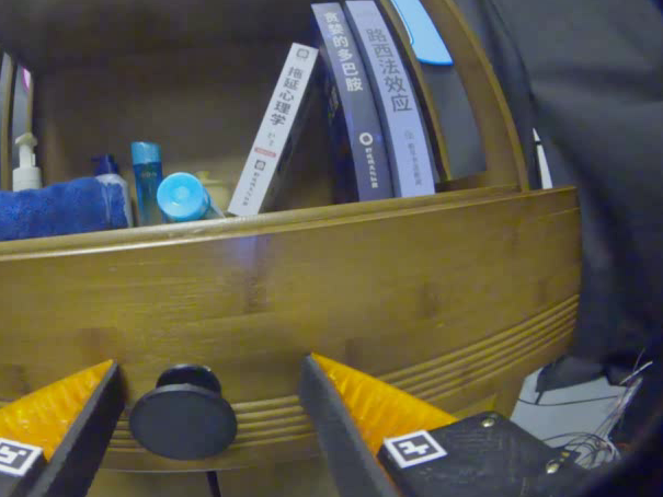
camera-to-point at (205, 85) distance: 51.0 cm
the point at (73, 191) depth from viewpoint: 26.3 cm
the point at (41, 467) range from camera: 5.0 cm
